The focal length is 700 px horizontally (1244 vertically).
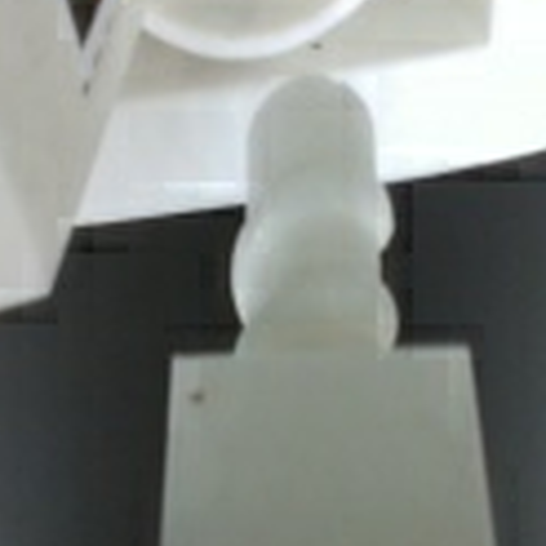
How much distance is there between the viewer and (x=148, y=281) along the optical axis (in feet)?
0.734

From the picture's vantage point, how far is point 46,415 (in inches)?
9.80

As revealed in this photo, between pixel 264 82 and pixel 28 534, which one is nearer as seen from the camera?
pixel 264 82

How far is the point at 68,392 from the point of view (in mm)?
244

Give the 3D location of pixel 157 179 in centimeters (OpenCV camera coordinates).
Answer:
(-2.7, -1.2, 16.8)

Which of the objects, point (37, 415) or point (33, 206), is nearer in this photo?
point (33, 206)

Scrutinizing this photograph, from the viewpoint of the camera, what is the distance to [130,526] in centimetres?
27.6

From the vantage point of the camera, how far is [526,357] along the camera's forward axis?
0.239m

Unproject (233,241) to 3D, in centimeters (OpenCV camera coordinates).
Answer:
(-1.2, -0.5, 21.7)

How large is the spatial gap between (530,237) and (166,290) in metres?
0.114

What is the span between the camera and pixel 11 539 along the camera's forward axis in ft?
0.916

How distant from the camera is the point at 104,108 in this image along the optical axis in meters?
0.113

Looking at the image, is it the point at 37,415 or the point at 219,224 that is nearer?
the point at 219,224

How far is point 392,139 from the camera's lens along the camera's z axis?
16.5 cm

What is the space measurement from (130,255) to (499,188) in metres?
0.112

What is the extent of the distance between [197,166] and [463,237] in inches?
3.64

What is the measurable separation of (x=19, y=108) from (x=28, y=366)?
0.155 m

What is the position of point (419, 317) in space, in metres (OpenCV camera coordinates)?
(0.048, 0.008, 0.231)

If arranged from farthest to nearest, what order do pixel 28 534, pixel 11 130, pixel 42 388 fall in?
pixel 28 534 > pixel 42 388 > pixel 11 130

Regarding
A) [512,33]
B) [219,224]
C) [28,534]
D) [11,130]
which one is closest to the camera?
[11,130]

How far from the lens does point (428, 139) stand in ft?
0.541

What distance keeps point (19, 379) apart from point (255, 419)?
18.3 centimetres

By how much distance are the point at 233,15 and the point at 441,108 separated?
49 mm
